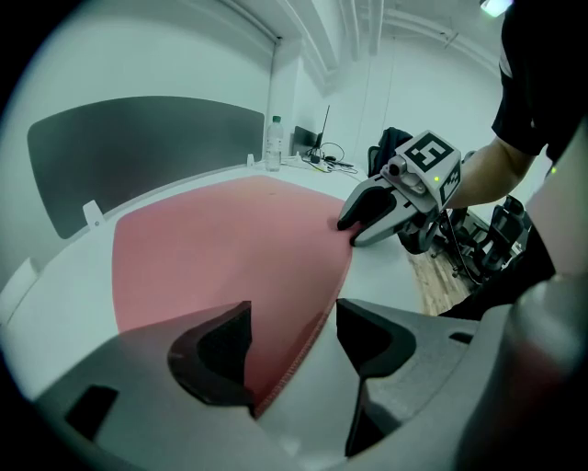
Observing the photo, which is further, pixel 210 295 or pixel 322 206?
pixel 322 206

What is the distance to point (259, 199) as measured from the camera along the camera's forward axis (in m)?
0.295

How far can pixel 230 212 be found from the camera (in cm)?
19.4

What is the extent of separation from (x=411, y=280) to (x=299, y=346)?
17.2 centimetres

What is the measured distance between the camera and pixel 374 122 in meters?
1.389

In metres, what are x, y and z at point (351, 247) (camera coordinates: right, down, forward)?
(0.082, 0.020, 0.197)

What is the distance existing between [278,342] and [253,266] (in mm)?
81

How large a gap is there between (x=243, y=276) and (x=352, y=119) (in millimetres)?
2220

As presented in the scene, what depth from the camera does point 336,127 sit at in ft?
5.203

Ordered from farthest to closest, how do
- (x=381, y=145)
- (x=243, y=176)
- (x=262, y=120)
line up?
1. (x=381, y=145)
2. (x=262, y=120)
3. (x=243, y=176)

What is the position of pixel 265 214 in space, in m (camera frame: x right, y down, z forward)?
(-0.053, -0.035, 0.240)

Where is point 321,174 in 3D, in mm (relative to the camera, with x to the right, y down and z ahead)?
(121, -291, 635)

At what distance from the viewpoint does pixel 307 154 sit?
4.265 ft

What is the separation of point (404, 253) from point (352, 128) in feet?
6.750

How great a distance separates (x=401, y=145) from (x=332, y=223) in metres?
0.171

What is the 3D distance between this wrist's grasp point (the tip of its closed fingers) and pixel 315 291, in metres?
0.030

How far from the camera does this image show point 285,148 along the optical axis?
1.007 meters

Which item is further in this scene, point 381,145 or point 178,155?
point 381,145

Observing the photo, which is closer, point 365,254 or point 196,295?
point 196,295

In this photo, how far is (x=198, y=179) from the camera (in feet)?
1.271

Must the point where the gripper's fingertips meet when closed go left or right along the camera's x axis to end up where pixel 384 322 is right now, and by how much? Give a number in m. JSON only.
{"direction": "right", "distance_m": 0.033}

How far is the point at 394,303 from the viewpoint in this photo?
12.6 cm

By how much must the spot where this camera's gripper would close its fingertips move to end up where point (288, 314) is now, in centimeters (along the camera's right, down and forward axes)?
(-1.4, 1.4, -0.2)

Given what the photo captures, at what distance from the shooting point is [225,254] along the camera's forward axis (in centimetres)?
15.4

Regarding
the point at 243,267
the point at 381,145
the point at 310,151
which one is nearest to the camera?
the point at 243,267

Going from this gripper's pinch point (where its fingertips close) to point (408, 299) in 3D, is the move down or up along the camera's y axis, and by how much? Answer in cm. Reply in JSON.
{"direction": "down", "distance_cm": 2.4}

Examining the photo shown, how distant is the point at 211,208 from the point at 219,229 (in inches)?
2.91
